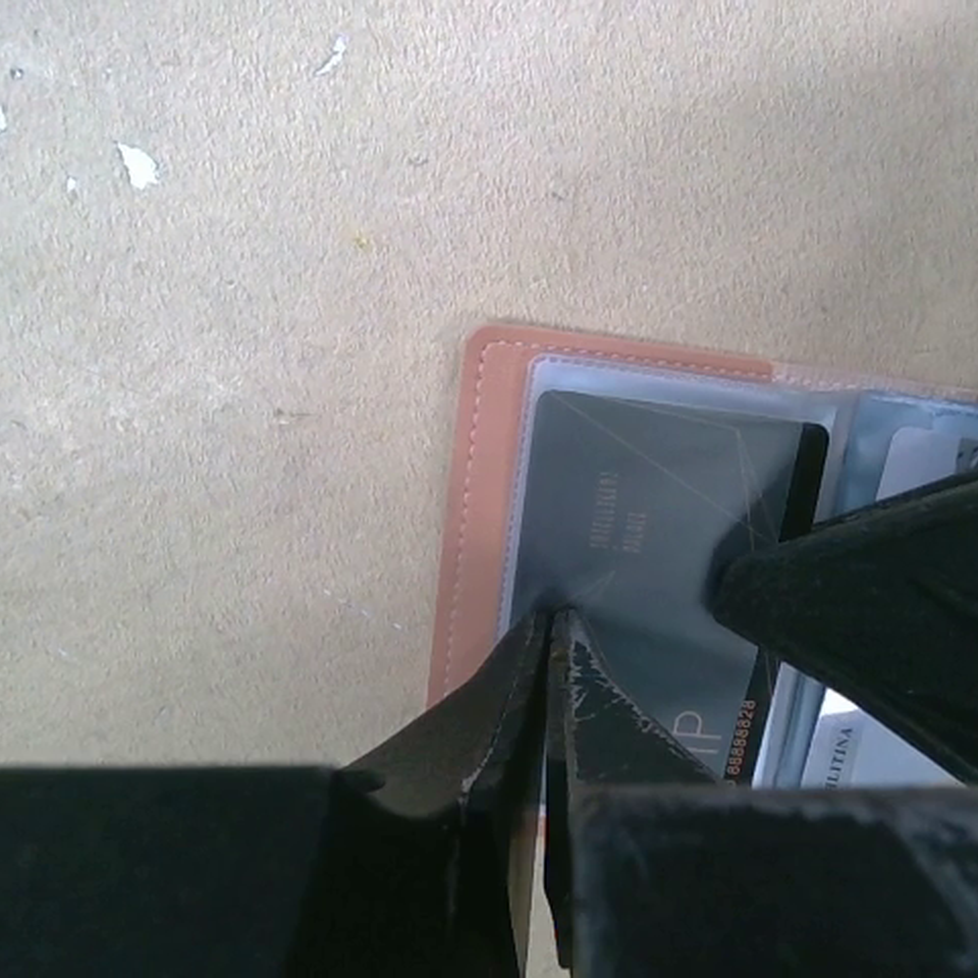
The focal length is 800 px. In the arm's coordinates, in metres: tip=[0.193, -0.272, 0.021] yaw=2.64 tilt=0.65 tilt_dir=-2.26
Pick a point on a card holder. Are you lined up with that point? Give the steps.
Card holder: at (465, 530)
Spot straight below the gripper: (544, 612)
Error right in the picture ≈ -0.015 m
Error up in the picture ≈ 0.018 m
Picture right, in the arm's axes = (cos(yaw), sin(yaw)) = (cos(2.64), sin(2.64)) = (-0.877, 0.481)
Picture up, in the arm's axes = (-sin(yaw), cos(yaw)) = (-0.481, -0.877)
Move = error right × picture right + error up × picture up = -0.015 × (-0.877, 0.481) + 0.018 × (-0.481, -0.877) = (0.004, -0.023) m
New position = tip + move = (0.193, -0.272) + (0.004, -0.023) = (0.197, -0.295) m
Distance to move = √(0.004² + (-0.023)²) = 0.023 m
Lined up (within 0.02 m)? 0.023 ≥ 0.02, so no
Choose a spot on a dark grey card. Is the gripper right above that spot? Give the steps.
Dark grey card: at (644, 530)
Spot straight below the gripper: (544, 612)
Error right in the picture ≈ 0.019 m
Error up in the picture ≈ 0.018 m
Picture right, in the arm's axes = (cos(yaw), sin(yaw)) = (cos(2.64), sin(2.64)) = (-0.877, 0.481)
Picture up, in the arm's axes = (-sin(yaw), cos(yaw)) = (-0.481, -0.877)
Move = error right × picture right + error up × picture up = 0.019 × (-0.877, 0.481) + 0.018 × (-0.481, -0.877) = (-0.025, -0.007) m
New position = tip + move = (0.193, -0.272) + (-0.025, -0.007) = (0.168, -0.279) m
Distance to move = √((-0.025)² + (-0.007)²) = 0.026 m
Lined up (within 0.02 m)? 0.026 ≥ 0.02, so no
